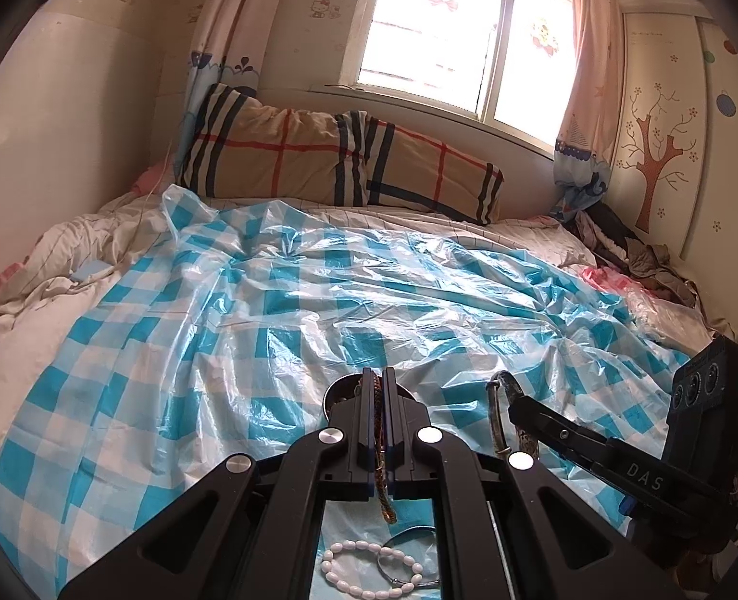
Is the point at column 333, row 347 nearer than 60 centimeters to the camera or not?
Yes

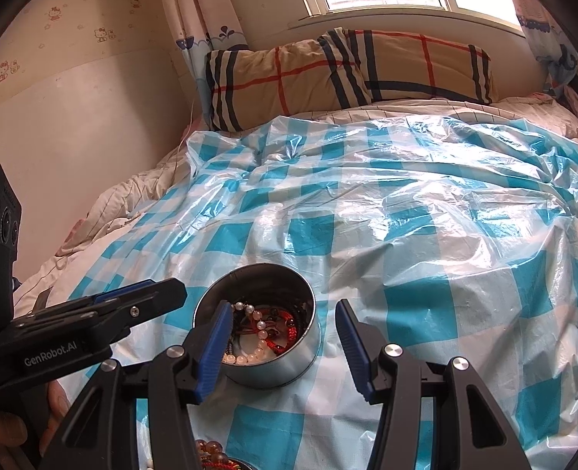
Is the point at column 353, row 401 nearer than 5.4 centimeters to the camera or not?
No

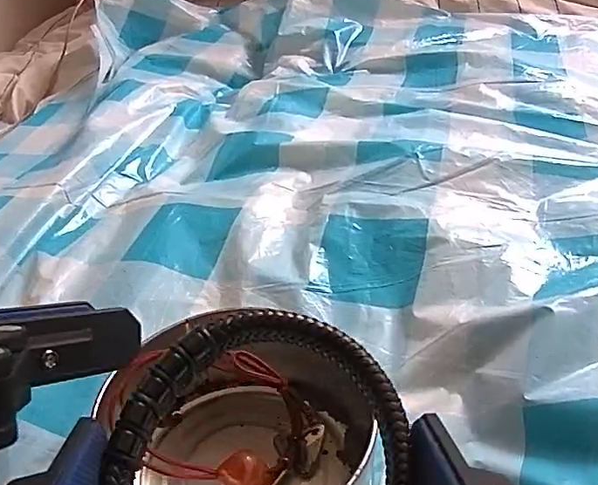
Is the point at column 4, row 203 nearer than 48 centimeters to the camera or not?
Yes

